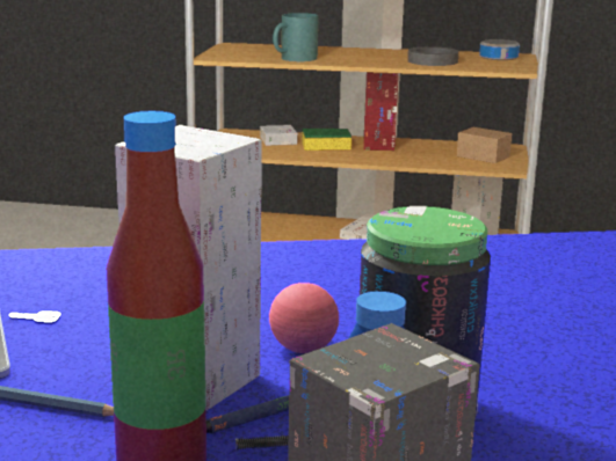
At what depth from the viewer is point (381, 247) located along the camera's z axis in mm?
655

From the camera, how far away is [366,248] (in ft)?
2.221

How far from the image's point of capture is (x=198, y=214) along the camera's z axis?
66.2 cm

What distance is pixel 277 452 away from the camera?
2.185 feet

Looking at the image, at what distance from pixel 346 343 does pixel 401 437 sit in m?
0.069

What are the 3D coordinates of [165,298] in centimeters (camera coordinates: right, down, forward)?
(-8.4, 4.0, 58.6)

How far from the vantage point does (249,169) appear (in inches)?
27.63

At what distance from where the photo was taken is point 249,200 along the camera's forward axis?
709 mm

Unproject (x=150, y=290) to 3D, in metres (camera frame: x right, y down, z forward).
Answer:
(-0.093, 0.035, 0.582)

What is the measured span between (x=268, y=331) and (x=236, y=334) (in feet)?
0.390

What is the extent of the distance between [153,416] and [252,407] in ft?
0.355

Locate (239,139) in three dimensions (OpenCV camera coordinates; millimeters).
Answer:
(-49, -65, 705)

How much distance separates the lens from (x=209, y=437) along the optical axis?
0.681 meters

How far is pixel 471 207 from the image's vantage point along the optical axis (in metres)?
2.325

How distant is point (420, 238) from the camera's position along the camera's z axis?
0.648 m
